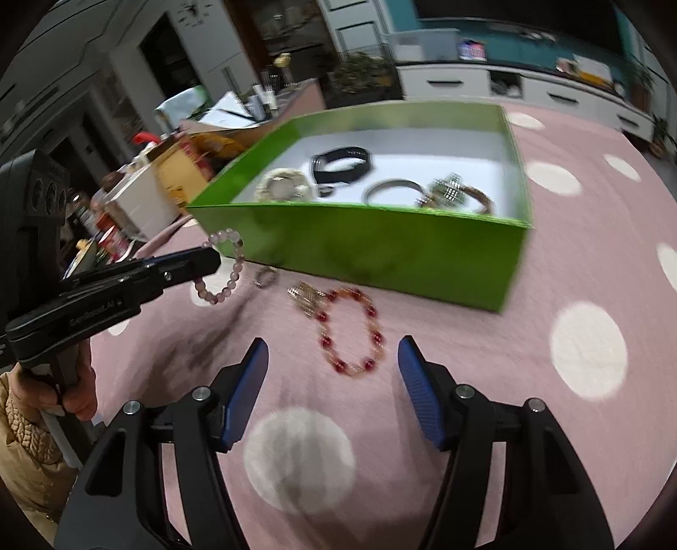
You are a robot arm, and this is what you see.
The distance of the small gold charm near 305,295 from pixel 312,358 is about 53 mm.
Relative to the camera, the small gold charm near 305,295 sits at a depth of 199 mm.
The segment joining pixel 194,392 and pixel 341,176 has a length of 256 mm.
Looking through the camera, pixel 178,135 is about 375 mm away.
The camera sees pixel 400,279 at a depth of 161 mm.
